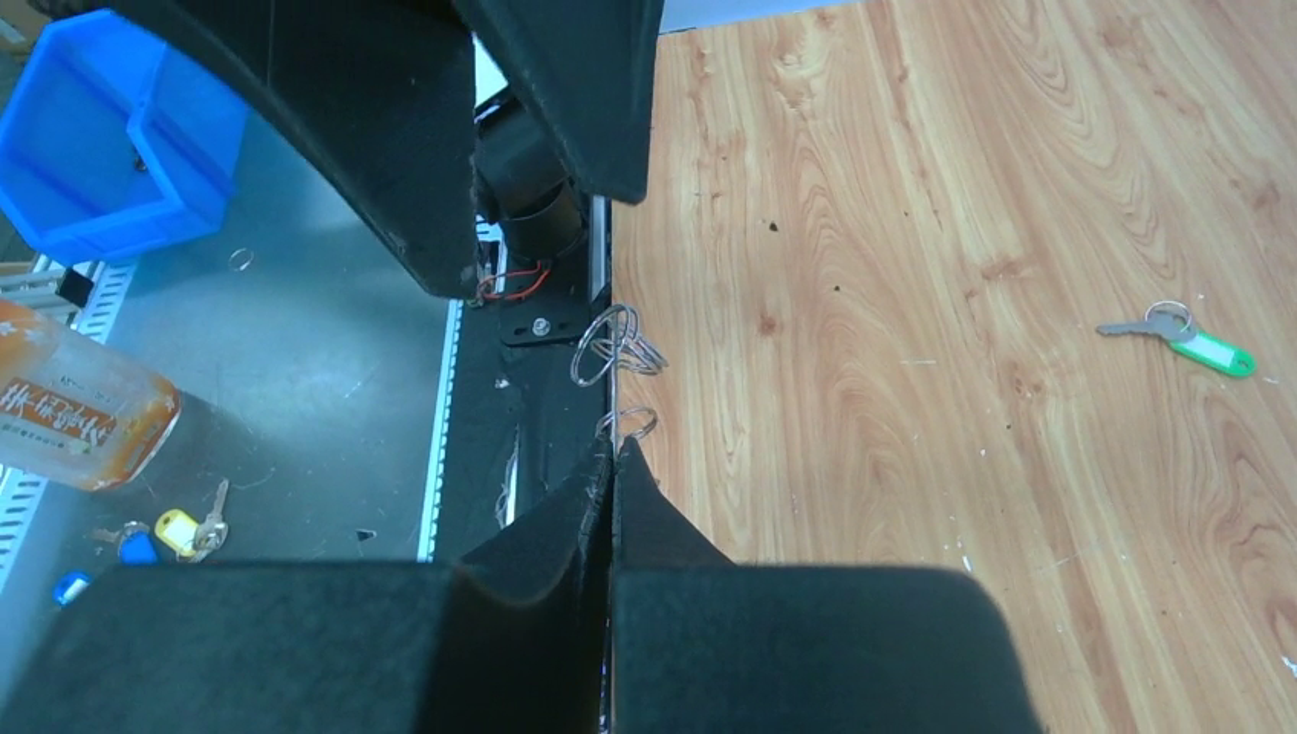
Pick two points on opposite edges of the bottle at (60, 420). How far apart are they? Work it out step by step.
Physical size ~ 9.5 cm
Opposite edges: (37, 472), (96, 343)
Size in pixels = sqrt((96 - 37)**2 + (472 - 343)**2) = 142 px
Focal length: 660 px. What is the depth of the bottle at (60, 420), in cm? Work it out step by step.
Depth = focal length * physical size / size in pixels = 660 * 9.5 / 142 = 44.2 cm
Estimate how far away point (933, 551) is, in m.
0.39
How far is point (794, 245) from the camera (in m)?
0.50
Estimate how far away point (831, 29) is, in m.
0.61
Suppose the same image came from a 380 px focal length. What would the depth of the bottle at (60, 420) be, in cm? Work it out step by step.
Depth = focal length * physical size / size in pixels = 380 * 9.5 / 142 = 25.4 cm
